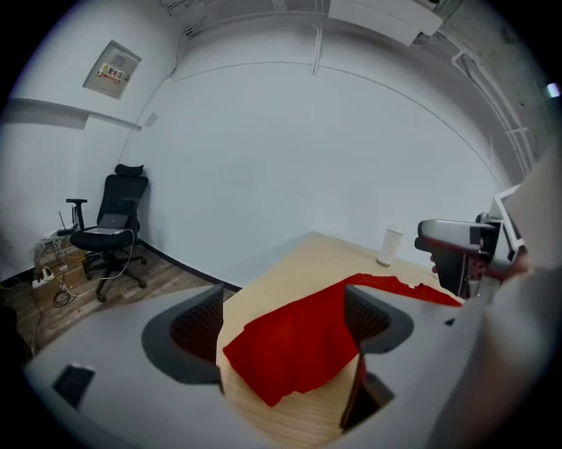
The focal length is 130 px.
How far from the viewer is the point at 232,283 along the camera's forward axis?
111.5 cm

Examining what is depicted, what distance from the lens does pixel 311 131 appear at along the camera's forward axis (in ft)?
2.64

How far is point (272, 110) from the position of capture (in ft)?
2.63

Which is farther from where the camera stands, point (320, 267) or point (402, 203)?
point (402, 203)

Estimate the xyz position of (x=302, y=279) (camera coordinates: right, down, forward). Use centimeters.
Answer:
(4.9, 14.2, 31.8)

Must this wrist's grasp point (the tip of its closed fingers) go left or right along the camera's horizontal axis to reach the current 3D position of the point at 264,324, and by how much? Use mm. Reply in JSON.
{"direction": "left", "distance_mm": 34}

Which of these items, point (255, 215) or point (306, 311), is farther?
point (255, 215)

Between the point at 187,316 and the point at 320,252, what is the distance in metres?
0.53

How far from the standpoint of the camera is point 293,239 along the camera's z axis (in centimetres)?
95.3

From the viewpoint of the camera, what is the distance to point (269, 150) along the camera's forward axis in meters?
0.86

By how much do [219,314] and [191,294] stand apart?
0.03 m

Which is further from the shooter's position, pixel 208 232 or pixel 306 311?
pixel 208 232

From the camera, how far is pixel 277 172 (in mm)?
884

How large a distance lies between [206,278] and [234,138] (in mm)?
1267

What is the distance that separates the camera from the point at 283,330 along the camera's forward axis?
0.515 ft

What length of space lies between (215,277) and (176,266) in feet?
1.72

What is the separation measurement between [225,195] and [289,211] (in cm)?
50.9

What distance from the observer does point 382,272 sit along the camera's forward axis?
1.453ft

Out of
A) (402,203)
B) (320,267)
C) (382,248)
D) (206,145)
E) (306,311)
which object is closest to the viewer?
(306,311)

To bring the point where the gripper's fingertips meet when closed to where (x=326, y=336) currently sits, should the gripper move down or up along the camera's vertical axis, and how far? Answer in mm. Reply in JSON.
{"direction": "down", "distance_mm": 120}

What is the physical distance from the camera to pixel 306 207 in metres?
0.90

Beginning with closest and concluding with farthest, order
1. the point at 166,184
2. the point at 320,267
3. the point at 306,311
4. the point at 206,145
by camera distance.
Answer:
the point at 306,311 < the point at 320,267 < the point at 206,145 < the point at 166,184

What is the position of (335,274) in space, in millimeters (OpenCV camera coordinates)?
(158, 155, 374)

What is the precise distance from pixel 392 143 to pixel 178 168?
1789mm

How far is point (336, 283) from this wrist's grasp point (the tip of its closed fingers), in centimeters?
25.6

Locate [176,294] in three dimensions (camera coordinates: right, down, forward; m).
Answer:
(-0.077, 0.051, 0.074)

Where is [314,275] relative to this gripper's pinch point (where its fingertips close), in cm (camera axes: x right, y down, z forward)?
(7.9, 9.1, 23.5)
